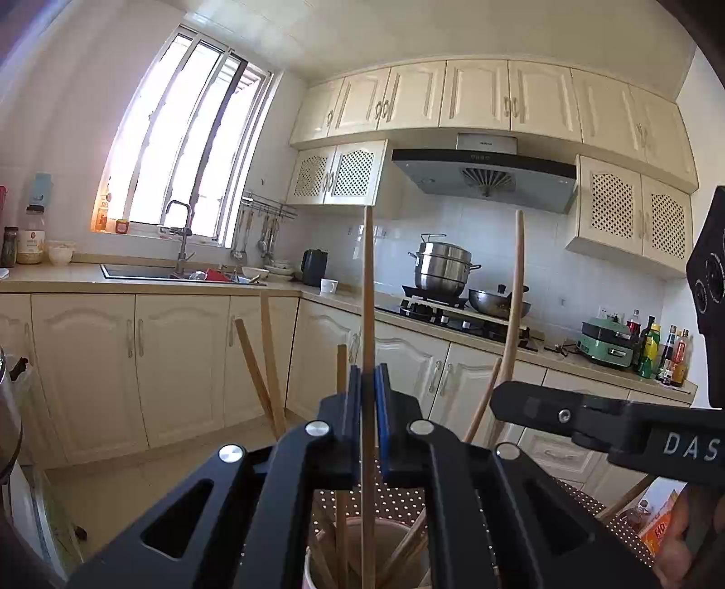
Query: What's the depth of point column 535, row 218 in this frame? Give it in m.
Result: 1.35 m
Query: Find the distance between point column 222, row 279 and the camera. Give it in m.
Result: 1.24 m
Query: Roughly how far is point column 585, row 253 from point column 182, row 441 in the actual scene? Give it in m.
Result: 2.22 m
Query: Check: point column 585, row 253 nearer than 3 m to camera?
Result: Yes
Query: Is point column 178, row 242 set back farther from the camera than point column 182, row 441?
Result: Yes
Query: From this vantage point, how far off is point column 240, row 271? Give it in m.
Result: 1.59 m
Query: distance camera point column 601, row 295
Give it in m.
Result: 1.15 m
